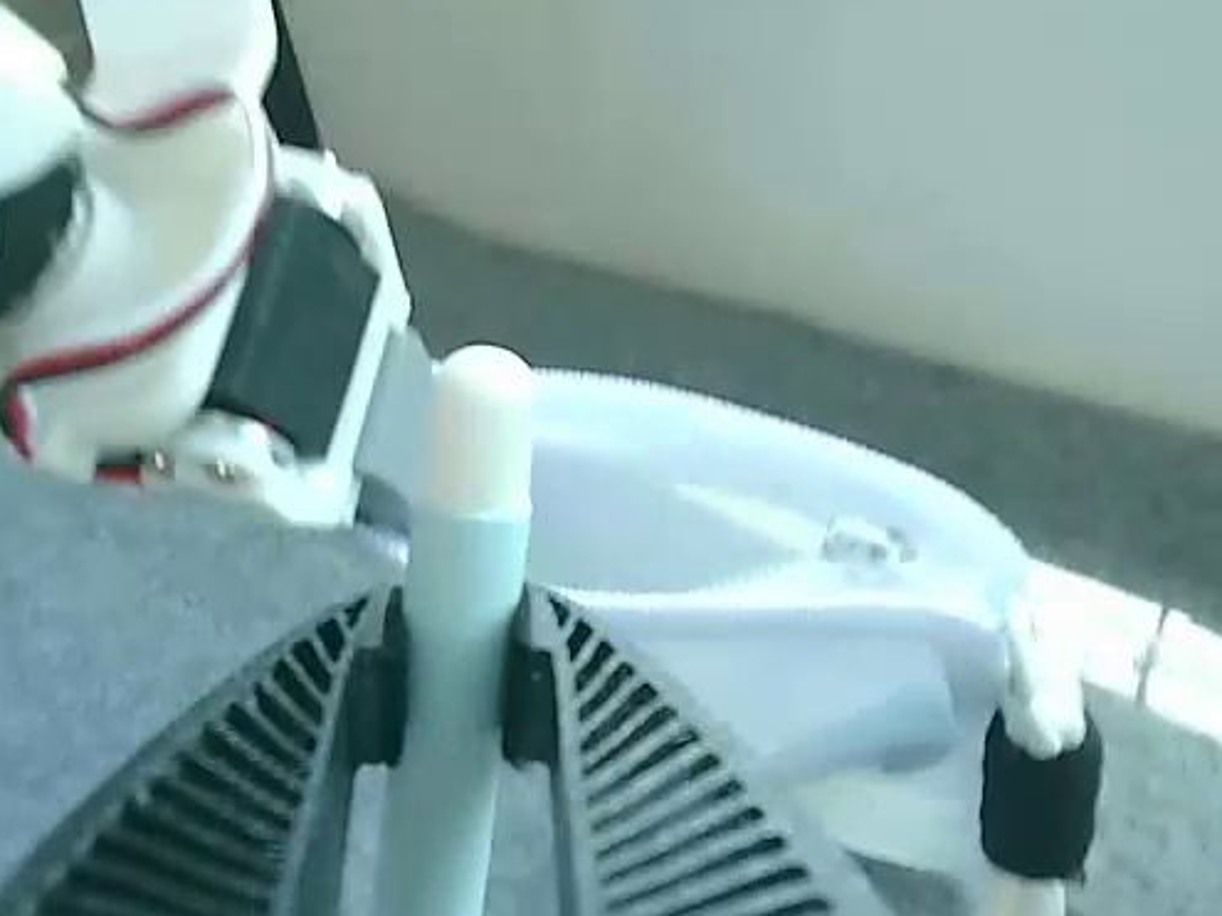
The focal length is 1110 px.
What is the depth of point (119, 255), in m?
0.145
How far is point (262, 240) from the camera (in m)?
0.148
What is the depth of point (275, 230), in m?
0.149
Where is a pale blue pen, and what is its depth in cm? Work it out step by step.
Position in the image: (455, 556)
Edges: (409, 668), (504, 679)
Size in pixels = √((504 − 409)² + (679 − 668)²) = 96 px
Actual size ≈ 1.1 cm
Depth = focal length × actual size ÷ size in pixels = 1110 × 1.1 ÷ 96 = 12.7 cm
